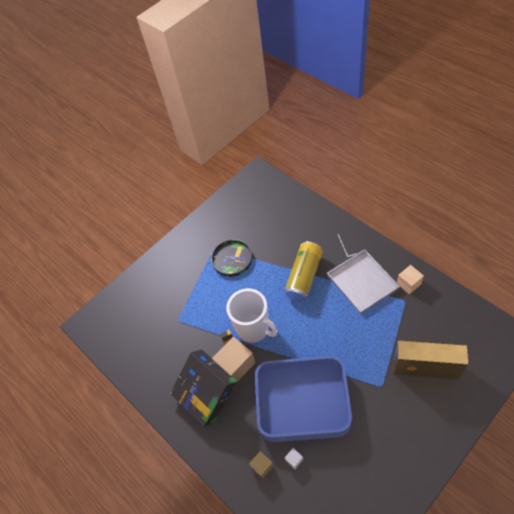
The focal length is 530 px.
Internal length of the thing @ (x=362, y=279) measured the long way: 11.8 cm
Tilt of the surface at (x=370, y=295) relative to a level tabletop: 0°
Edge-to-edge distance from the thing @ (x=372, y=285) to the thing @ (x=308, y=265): 2.5 cm
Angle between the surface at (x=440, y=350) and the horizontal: 0°
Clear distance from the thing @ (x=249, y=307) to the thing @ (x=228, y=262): 10.1 cm
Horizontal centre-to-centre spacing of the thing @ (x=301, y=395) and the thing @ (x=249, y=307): 19.7 cm
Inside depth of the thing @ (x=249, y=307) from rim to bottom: 9.8 cm
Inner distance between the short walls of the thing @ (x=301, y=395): 17.0 cm
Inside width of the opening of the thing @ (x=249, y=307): 7.3 cm
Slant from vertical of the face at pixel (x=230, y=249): 90°
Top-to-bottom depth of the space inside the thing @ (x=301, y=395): 3.4 cm
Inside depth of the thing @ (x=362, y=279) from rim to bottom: 1.2 cm
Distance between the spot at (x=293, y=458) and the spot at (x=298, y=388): 14.1 cm
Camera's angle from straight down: 33°
